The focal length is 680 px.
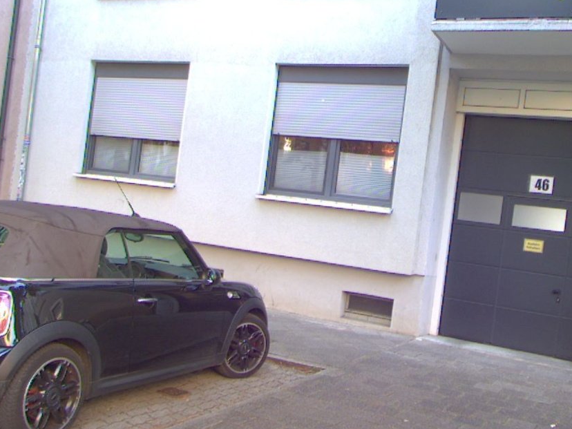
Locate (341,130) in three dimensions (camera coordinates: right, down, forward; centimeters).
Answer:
(82, -114, 972)

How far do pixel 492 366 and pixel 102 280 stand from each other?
187 inches

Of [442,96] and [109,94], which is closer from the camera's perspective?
[442,96]

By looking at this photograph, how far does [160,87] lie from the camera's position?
11476 mm

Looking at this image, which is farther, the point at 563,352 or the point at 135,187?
the point at 135,187

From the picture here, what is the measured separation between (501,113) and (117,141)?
254 inches

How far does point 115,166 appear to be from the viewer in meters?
12.0

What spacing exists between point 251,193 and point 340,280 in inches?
74.3

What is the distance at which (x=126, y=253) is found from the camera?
16.5ft

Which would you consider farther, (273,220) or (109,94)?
(109,94)

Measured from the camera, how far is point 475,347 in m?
8.72

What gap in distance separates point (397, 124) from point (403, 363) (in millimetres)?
3359

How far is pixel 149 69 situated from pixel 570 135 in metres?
6.74

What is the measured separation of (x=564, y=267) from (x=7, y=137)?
32.6ft

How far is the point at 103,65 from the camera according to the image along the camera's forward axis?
12.1m

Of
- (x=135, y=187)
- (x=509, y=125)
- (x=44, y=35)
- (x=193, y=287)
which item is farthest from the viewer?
(x=44, y=35)

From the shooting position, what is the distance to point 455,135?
371 inches

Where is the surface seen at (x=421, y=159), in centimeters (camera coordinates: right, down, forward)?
(182, -71, 897)

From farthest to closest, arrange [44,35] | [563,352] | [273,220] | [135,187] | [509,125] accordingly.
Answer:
[44,35] → [135,187] → [273,220] → [509,125] → [563,352]

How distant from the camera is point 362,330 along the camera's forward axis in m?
9.27

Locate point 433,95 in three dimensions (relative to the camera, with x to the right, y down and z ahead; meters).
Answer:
(1.97, -1.52, 8.95)

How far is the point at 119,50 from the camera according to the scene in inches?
466

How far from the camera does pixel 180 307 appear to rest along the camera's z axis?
5.39 metres
